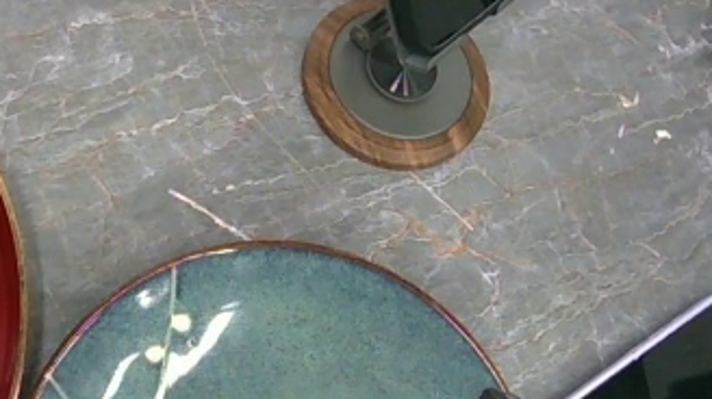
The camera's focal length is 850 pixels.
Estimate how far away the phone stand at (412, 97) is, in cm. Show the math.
Actual size ~ 9.1 cm
Endpoints: (308, 48), (478, 129)
Size in the image = sqrt((478 - 308)**2 + (129 - 48)**2) = 188 px
Distance = focal length * actual size / size in the image = 850 * 9.1 / 188 = 41.1 cm
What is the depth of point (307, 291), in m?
0.36
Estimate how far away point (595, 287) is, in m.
0.41
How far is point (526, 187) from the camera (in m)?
0.41
